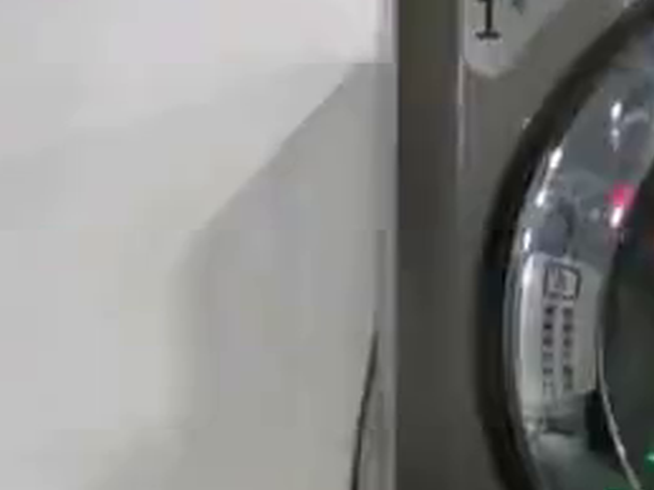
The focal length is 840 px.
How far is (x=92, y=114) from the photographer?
1.162m

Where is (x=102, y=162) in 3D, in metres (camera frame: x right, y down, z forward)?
(-0.286, -0.102, 1.150)

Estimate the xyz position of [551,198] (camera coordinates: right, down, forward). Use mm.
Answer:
(159, -33, 581)

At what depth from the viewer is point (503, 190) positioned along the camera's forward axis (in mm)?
592

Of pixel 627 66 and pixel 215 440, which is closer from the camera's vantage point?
pixel 627 66

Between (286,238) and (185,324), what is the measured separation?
171mm

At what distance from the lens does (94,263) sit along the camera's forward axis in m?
1.130

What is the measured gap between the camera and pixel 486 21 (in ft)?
1.973

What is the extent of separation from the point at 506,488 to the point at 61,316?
71.8 centimetres

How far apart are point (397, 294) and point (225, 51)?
66.4 centimetres

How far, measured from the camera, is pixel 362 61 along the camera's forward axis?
1147 millimetres

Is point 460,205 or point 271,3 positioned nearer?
point 460,205

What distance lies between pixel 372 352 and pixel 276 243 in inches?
7.45

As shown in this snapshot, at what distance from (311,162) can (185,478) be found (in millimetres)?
441

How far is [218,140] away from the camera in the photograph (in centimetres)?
114.3

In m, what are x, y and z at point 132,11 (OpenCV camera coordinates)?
(-0.249, -0.303, 1.182)

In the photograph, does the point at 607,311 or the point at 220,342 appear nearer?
the point at 607,311

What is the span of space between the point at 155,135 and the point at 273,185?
16.8 cm

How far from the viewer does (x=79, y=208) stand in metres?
1.144

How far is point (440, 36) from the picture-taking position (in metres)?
0.604

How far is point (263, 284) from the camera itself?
1.109 m
